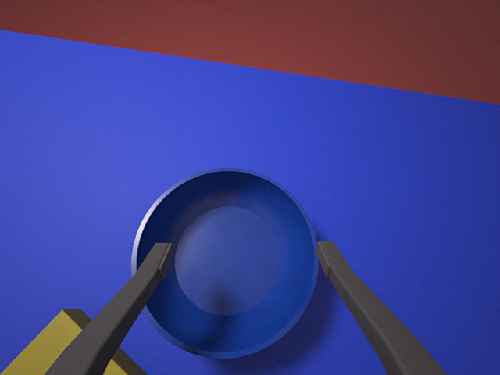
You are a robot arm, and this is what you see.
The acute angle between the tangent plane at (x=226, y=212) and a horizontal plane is 0°.
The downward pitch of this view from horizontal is 63°.
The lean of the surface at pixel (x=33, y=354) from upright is 90°.
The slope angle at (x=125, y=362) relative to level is 90°.
